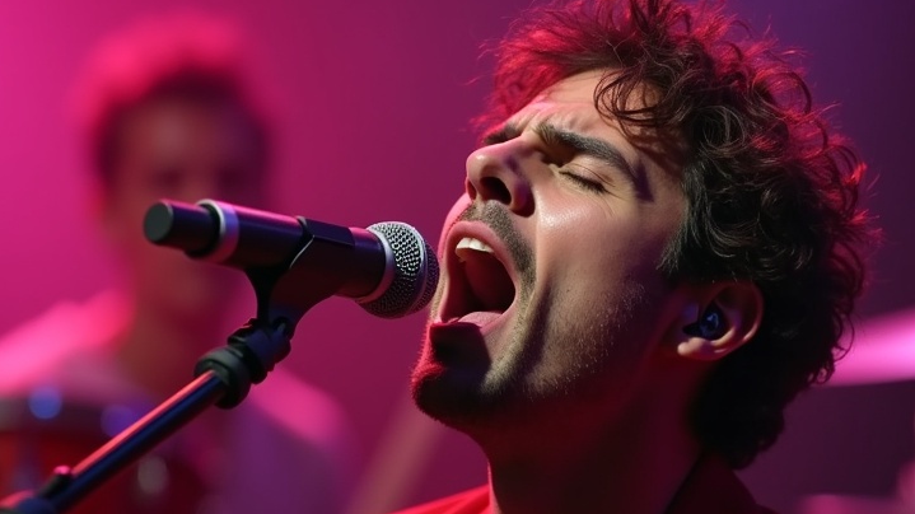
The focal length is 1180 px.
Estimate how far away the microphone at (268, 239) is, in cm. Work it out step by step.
Edges: (144, 235), (439, 269)
True size across the view: about 36.7 cm
Apparent size = sqrt((439 - 144)^2 + (269 - 235)^2) = 297 px
Distance from the camera = focal length * true size / apparent size = 1180 * 36.7 / 297 = 145.8 cm
